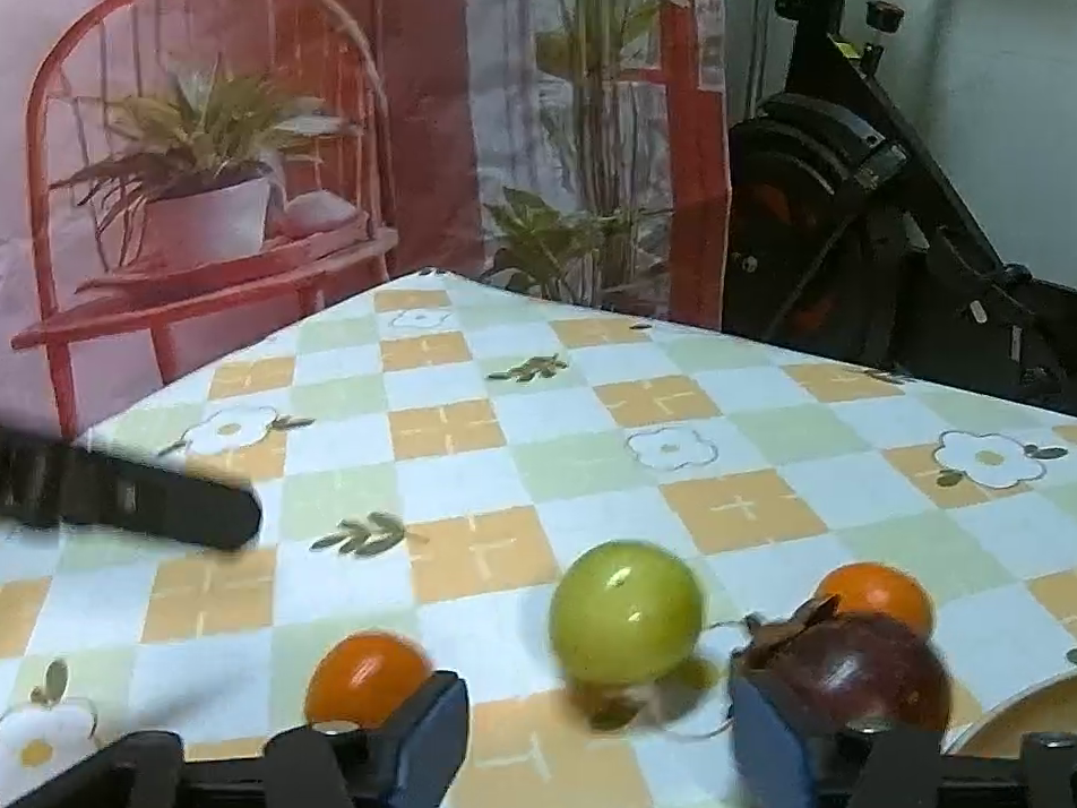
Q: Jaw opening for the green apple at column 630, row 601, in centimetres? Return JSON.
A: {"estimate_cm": 4.6}
